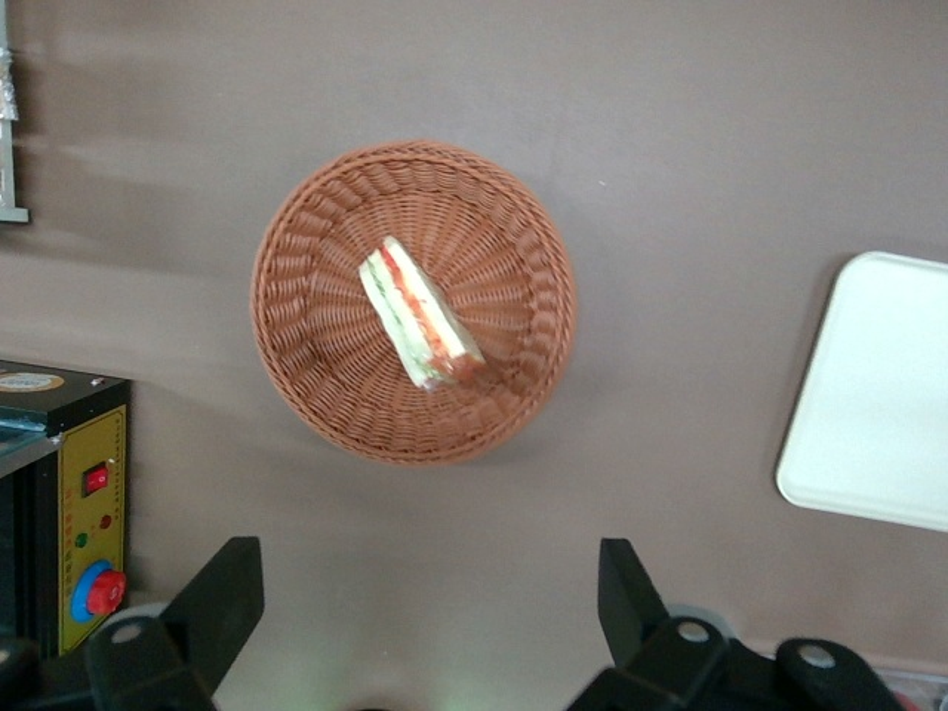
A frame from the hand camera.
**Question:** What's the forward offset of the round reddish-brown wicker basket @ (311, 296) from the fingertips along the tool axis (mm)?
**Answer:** ~409 mm

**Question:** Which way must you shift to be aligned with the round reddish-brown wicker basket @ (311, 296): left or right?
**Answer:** left

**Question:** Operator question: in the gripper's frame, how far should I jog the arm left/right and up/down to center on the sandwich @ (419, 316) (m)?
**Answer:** left: 0.034 m / up: 0.038 m

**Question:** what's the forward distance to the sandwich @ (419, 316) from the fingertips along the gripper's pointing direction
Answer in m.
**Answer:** ~0.324 m

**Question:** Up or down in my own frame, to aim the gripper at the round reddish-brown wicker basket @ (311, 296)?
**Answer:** up

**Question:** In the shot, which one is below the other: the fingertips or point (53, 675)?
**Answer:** point (53, 675)

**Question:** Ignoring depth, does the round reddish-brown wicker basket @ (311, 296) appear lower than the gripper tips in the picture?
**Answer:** no

